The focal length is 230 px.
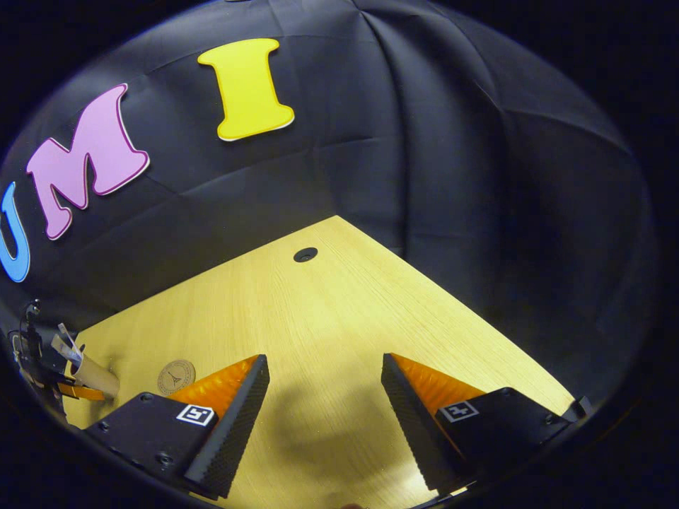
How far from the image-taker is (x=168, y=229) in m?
0.404

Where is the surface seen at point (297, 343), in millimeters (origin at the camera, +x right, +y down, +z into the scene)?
(-54, 134, 277)

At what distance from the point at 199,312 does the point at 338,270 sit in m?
0.286

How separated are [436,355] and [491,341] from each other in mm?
75

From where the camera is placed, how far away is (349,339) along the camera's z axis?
0.269m

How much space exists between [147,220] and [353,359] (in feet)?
1.662

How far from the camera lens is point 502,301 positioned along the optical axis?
0.502 meters

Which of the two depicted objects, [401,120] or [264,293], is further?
[401,120]

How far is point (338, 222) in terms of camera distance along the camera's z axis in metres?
0.565

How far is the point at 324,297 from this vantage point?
1.145 feet

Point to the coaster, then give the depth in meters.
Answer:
(175, 376), 0.234 meters

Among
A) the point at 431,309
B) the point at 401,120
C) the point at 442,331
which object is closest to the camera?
the point at 442,331

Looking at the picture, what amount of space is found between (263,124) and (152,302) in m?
0.561

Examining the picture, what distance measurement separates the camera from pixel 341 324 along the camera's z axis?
29.3 centimetres

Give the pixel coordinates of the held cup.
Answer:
(94, 378)

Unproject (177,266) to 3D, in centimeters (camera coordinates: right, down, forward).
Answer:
(-39.9, 3.2, 46.4)

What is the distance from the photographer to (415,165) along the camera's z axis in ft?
1.554

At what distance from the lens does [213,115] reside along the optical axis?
0.320 metres

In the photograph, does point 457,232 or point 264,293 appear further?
point 457,232
